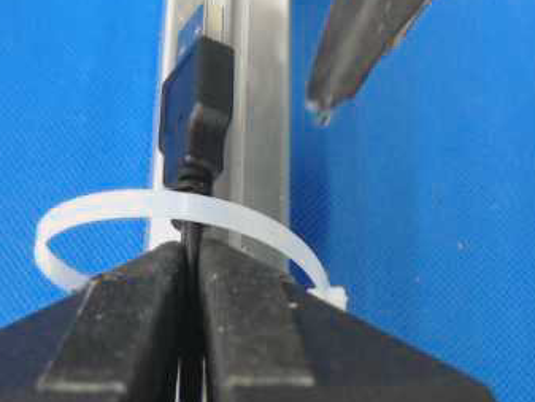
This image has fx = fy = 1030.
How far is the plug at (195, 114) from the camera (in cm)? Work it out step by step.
Physical span ≈ 2.3 cm
Opposite edges: (191, 190), (201, 35)
Apparent span = sqrt((201 - 191)^2 + (190 - 35)^2) = 155 px
Depth = focal length * physical span / apparent span = 1030 * 2.3 / 155 = 15.3 cm
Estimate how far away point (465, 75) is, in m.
0.27
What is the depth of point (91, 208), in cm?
15.7
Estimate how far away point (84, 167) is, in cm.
25.2
